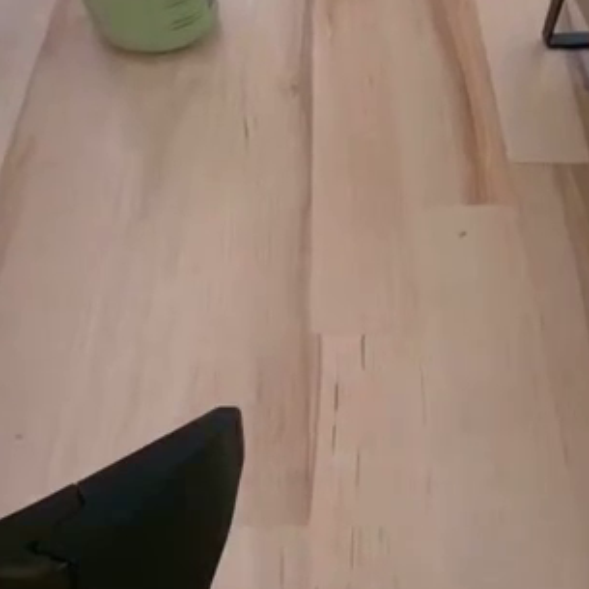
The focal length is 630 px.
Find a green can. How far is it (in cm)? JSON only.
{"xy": [151, 6], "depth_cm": 29.3}
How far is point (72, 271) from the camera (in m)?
0.253
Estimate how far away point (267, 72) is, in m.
0.317
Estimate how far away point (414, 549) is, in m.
0.208
